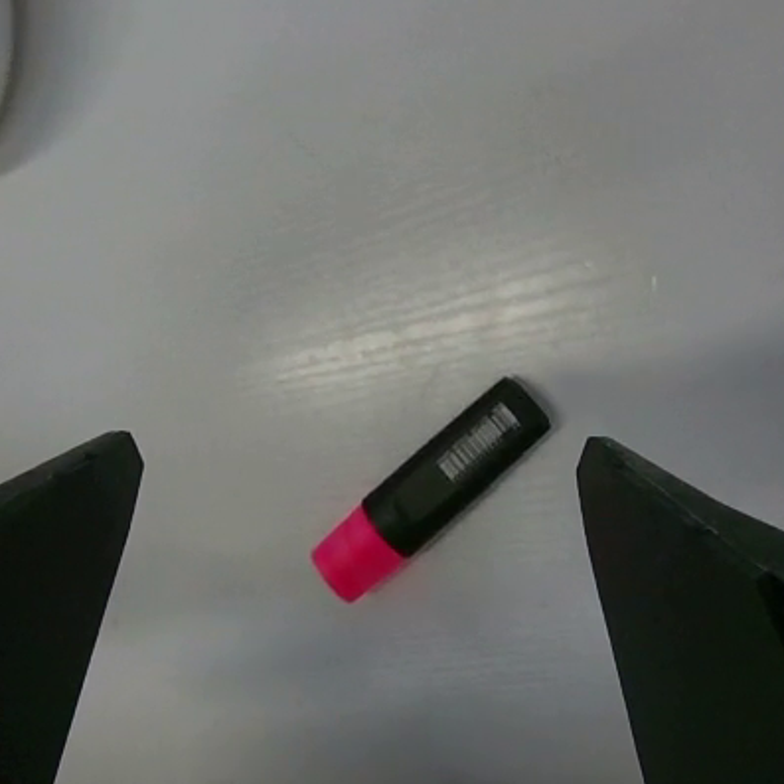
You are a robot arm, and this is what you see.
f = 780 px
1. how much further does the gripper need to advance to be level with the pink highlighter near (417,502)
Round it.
Around 6 cm
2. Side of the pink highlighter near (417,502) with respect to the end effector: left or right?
Right
